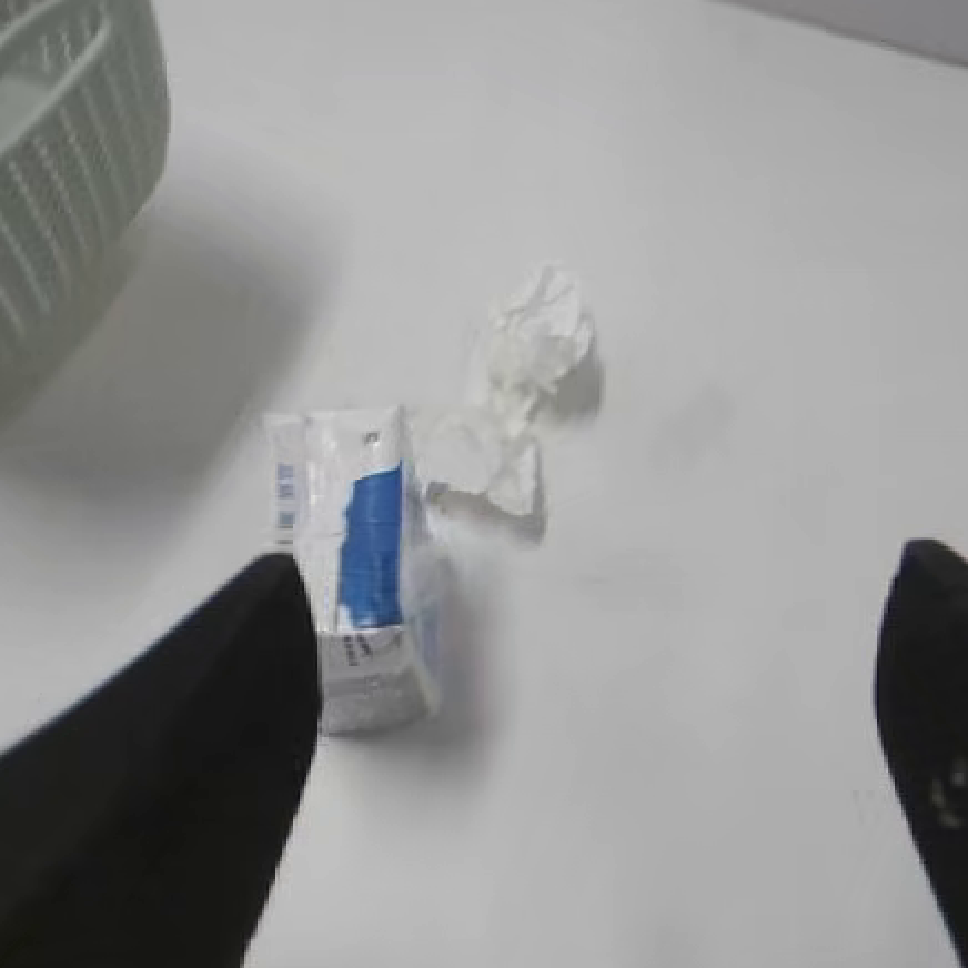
vertical offset of the basket seen at x=76, y=154 from the tool axis in the gripper frame (millimeters)? Reply in plain English. Answer: Shift 13 millimeters up to line up.
Where is the basket seen at x=76, y=154 left-right relative to the gripper fingers, and how far (millimeters)? Reply in plain English. Answer: 142 millimeters to the left or so.
The basket seen at x=76, y=154 — depth (millimeters)? Reply in plain English. Answer: Roughly 302 millimeters from the viewpoint.
